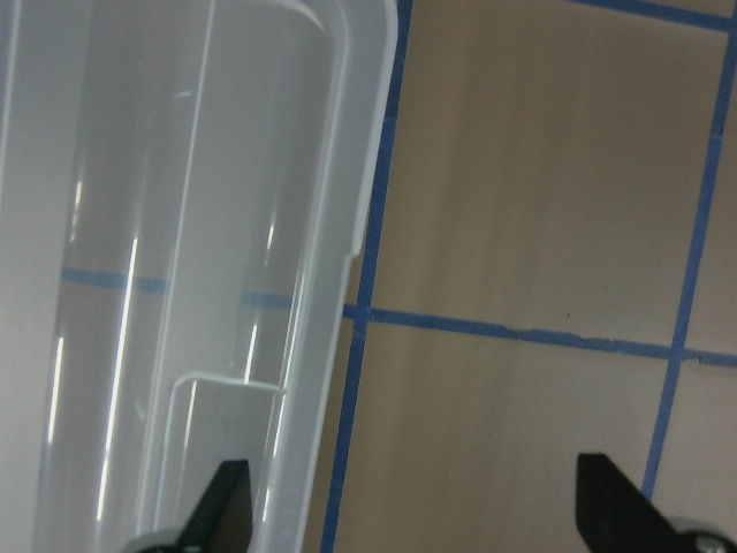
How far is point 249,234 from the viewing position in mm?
372

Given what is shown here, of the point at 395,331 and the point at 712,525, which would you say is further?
the point at 712,525

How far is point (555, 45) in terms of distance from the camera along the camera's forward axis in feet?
1.21

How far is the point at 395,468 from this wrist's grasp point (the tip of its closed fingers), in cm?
25.4

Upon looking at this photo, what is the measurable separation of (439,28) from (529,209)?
0.14 meters

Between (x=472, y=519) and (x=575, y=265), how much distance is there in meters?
0.21

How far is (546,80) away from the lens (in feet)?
1.22

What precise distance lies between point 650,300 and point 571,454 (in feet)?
0.43

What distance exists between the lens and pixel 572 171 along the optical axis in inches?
14.98

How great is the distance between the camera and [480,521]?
16.13 inches

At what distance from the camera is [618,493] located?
4.81 inches

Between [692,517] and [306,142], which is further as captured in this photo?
[692,517]

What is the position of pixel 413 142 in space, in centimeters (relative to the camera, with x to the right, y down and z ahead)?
(3.0, -9.3, 37.1)

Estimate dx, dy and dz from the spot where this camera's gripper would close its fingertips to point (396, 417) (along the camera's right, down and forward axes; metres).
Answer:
(0.007, 0.046, 0.235)

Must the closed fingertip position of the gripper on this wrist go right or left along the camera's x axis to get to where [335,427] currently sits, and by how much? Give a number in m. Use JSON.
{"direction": "left", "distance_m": 0.038}

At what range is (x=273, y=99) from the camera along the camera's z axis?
1.186 feet

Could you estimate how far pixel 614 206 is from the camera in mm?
386

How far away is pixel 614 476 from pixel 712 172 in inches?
13.49

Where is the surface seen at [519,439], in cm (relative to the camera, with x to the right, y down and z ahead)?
(11.2, 12.3, 40.3)

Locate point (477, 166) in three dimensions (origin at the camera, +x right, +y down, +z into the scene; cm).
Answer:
(7.5, -7.7, 37.6)

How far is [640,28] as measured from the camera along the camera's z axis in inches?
14.59

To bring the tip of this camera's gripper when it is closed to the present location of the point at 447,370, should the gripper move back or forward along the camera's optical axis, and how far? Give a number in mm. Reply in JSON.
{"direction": "forward", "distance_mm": 233}

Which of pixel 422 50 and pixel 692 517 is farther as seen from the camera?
pixel 692 517

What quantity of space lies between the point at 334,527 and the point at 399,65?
1.107 ft
